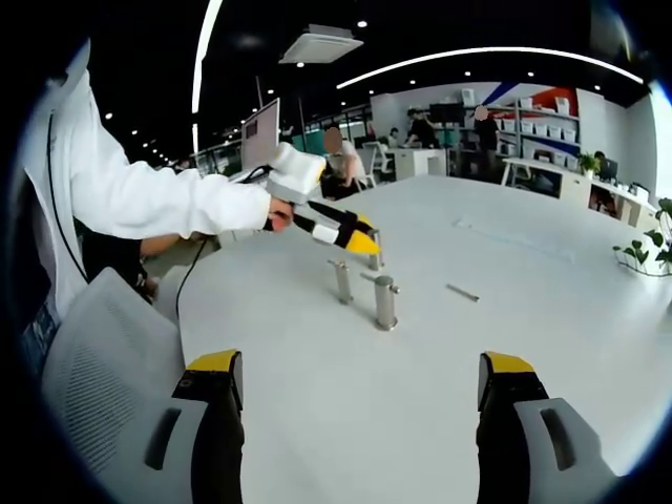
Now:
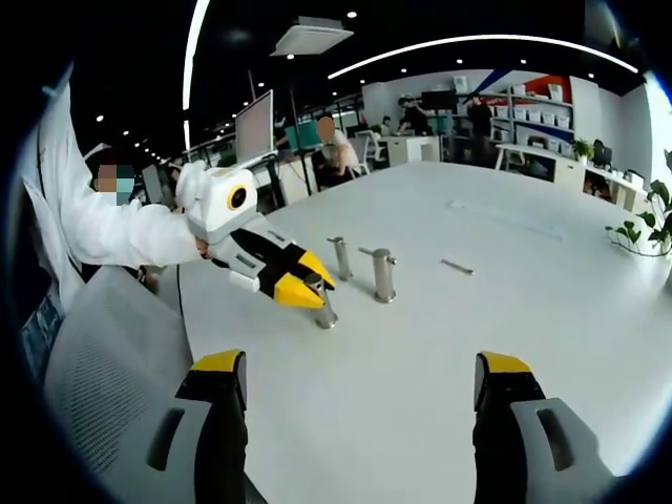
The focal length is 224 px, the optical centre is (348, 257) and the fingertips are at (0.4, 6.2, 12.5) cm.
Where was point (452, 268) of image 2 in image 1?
[457, 294]
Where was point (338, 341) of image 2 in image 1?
[338, 364]
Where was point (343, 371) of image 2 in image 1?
[341, 397]
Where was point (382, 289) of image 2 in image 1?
[383, 316]
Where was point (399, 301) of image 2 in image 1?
[401, 328]
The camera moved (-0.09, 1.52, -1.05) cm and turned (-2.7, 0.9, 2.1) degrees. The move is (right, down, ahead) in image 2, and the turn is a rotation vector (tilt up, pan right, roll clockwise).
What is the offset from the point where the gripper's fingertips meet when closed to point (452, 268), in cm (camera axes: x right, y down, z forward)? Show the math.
Same point in image 1: (457, 294)
Lens distortion: too large to triangulate
Depth ≈ 29.5 cm
Right of the camera ≈ 14.7 cm
Down from the camera ≈ 1.6 cm
Offset = (right, down, depth) - fingertips = (14.7, 1.6, 29.5) - (0.4, 6.2, 12.5) = (14.3, -4.6, 17.0) cm
If I closed now, would that point be between the fingertips? no
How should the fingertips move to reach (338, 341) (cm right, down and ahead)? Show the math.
Same point in image 1: (338, 364)
Lens distortion: too large to triangulate
Depth ≈ 22.5 cm
Right of the camera ≈ -1.1 cm
Down from the camera ≈ 8.9 cm
Offset = (right, down, depth) - fingertips = (-1.1, 8.9, 22.5) - (0.4, 6.2, 12.5) = (-1.5, 2.7, 10.0) cm
If I closed now, would that point be between the fingertips? no
